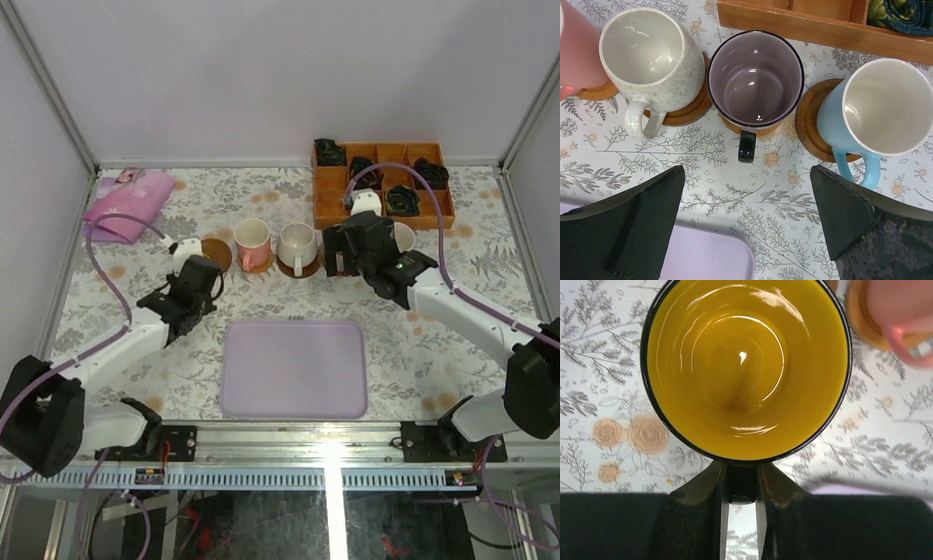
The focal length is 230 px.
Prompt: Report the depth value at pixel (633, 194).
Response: About 9.4 centimeters

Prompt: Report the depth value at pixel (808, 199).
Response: About 29.3 centimeters

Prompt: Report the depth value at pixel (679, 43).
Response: About 24.0 centimeters

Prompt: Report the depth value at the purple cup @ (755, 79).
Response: About 28.6 centimeters

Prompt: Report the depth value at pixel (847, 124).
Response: About 18.5 centimeters

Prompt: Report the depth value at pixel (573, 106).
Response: About 29.4 centimeters

